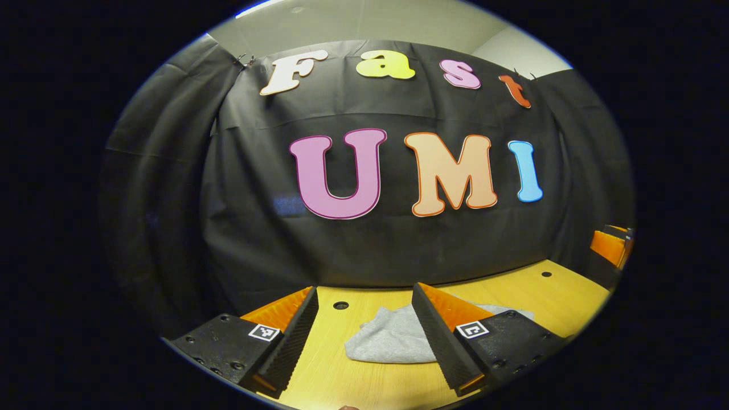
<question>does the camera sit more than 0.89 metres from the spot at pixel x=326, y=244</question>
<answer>no</answer>
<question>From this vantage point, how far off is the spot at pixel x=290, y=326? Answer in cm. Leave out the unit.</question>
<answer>7.0</answer>
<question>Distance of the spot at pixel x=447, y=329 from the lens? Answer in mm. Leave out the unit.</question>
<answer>63</answer>
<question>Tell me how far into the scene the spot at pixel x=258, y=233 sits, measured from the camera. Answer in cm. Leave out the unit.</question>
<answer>54.6</answer>
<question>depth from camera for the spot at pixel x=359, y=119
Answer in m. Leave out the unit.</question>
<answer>0.517</answer>
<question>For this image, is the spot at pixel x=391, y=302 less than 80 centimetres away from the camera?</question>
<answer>yes</answer>
